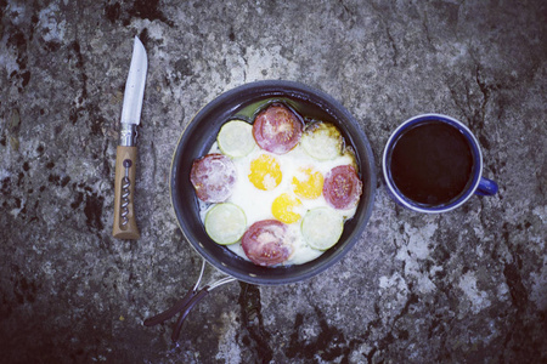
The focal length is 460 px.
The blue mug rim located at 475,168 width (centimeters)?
To grasp the blue mug rim located at 475,168, the gripper must open about 9.0 cm.
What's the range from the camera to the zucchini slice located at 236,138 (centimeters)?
In this image, the depth of the zucchini slice located at 236,138 is roughly 42.4 cm.
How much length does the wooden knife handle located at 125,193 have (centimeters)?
The true length of the wooden knife handle located at 125,193, not its pixel size, is 9.0 cm.
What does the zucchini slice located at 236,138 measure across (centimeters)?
A gripper closing on the zucchini slice located at 236,138 needs an opening of about 3.5 cm.
